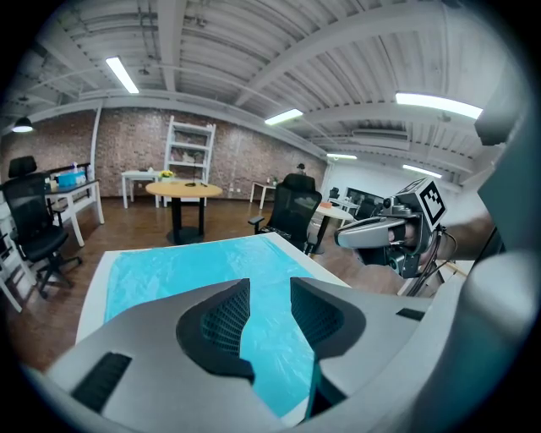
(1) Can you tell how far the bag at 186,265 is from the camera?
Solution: I'd estimate 0.36 m.
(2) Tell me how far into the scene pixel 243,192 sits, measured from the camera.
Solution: Roughly 4.27 m.
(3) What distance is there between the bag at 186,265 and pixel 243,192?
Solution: About 4.05 m, straight-line.
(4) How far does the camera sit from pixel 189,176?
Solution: 3.15 m.
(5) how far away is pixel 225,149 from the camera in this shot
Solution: The camera is 3.42 m from pixel 225,149.
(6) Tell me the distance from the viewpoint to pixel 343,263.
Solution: Roughly 1.88 m.
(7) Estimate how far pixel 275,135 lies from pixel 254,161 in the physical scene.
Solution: Approximately 1.25 m.
